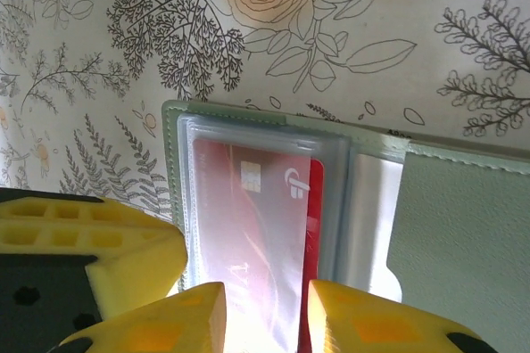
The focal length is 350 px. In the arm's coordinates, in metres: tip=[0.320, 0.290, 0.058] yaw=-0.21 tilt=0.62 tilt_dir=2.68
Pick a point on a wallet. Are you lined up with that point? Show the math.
Wallet: at (442, 235)
Spot straight below the gripper: (334, 232)
Gap right in the picture: about 0.035 m
Gap up in the picture: about 0.008 m
Picture right, in the arm's axes = (cos(yaw), sin(yaw)) = (cos(-0.21), sin(-0.21)) = (0.978, -0.208)
Picture up, in the arm's axes = (-sin(yaw), cos(yaw)) = (0.208, 0.978)
Move = gap right * picture right + gap up * picture up = 0.035 * (0.978, -0.208) + 0.008 * (0.208, 0.978) = (0.036, 0.001) m
Target = tip + move = (0.320, 0.290) + (0.036, 0.001) = (0.356, 0.291) m
Distance to move = sqrt(0.036^2 + 0.001^2) = 0.036 m
Lined up (within 0.02 m)? 0.036 >= 0.02, so no
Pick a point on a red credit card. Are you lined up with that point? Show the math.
Red credit card: at (252, 198)
Spot straight below the gripper: (334, 232)
Gap right in the picture: about -0.036 m
Gap up in the picture: about 0.007 m
Picture right, in the arm's axes = (cos(yaw), sin(yaw)) = (cos(-0.21), sin(-0.21)) = (0.978, -0.208)
Picture up, in the arm's axes = (-sin(yaw), cos(yaw)) = (0.208, 0.978)
Move = gap right * picture right + gap up * picture up = -0.036 * (0.978, -0.208) + 0.007 * (0.208, 0.978) = (-0.034, 0.014) m
Target = tip + move = (0.320, 0.290) + (-0.034, 0.014) = (0.286, 0.304) m
Distance to move = sqrt((-0.034)^2 + 0.014^2) = 0.037 m
Lined up (within 0.02 m)? 0.037 >= 0.02, so no
